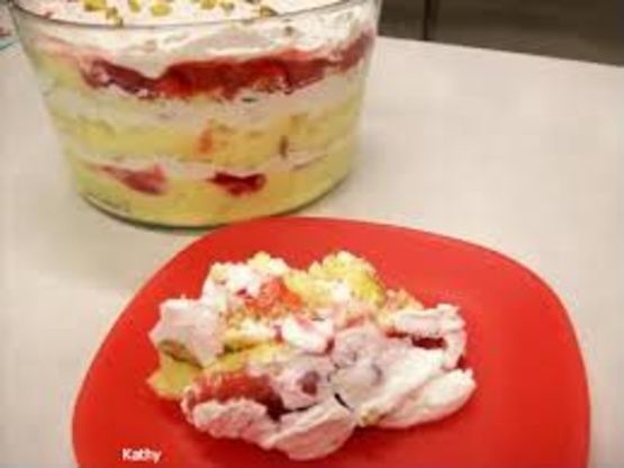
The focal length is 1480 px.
the trifle dessert at [308, 354] real-world length (millimetres)	130
